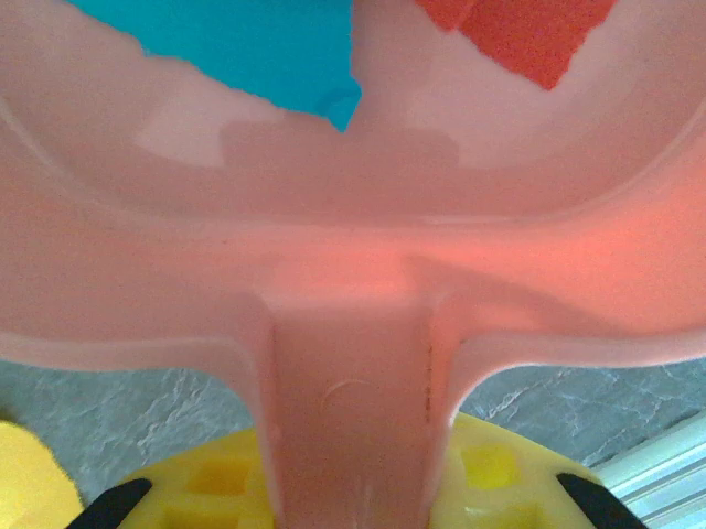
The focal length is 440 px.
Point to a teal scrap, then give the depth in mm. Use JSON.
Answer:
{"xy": [255, 50], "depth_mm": 69}

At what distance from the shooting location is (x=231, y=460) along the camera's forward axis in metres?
0.068

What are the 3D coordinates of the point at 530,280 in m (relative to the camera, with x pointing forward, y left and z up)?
(0.066, -0.028, -0.002)

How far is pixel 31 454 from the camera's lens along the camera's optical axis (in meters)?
0.131

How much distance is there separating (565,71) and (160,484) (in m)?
0.091

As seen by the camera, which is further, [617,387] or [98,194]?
[617,387]

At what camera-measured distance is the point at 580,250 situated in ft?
0.230

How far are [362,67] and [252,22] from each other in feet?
0.061

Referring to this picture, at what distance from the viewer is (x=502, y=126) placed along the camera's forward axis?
0.075 meters

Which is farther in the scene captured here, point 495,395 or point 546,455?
point 495,395

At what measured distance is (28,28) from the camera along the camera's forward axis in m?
0.068

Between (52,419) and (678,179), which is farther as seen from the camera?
(52,419)

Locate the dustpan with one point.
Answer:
[353,276]

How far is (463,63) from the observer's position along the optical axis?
7.1 centimetres

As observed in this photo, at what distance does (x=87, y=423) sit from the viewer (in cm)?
12.6

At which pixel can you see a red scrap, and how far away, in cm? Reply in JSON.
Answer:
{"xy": [530, 33], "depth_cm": 7.0}

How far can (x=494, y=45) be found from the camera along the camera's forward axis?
0.231ft

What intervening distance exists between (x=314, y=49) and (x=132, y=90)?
0.031 m

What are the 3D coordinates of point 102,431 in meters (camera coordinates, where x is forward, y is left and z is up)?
(0.129, 0.074, -0.050)
